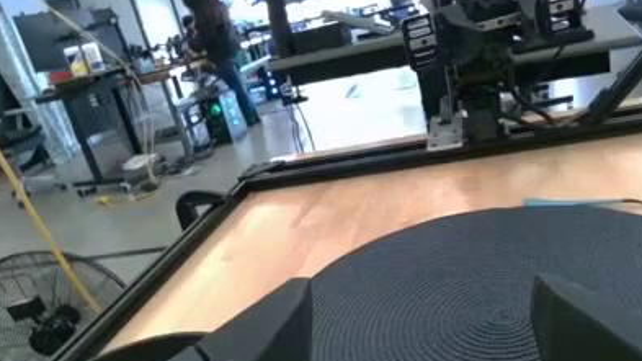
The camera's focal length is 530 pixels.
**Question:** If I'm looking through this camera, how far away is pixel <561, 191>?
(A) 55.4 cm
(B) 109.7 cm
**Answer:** A

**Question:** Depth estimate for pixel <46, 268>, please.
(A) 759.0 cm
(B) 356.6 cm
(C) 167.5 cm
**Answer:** C

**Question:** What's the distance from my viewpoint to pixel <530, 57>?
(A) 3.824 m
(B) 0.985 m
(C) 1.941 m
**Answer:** B

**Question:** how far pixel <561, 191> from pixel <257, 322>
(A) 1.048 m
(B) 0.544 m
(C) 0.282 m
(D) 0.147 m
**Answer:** B

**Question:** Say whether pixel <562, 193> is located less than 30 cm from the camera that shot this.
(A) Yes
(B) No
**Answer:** B

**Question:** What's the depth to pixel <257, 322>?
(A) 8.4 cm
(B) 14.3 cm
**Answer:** A

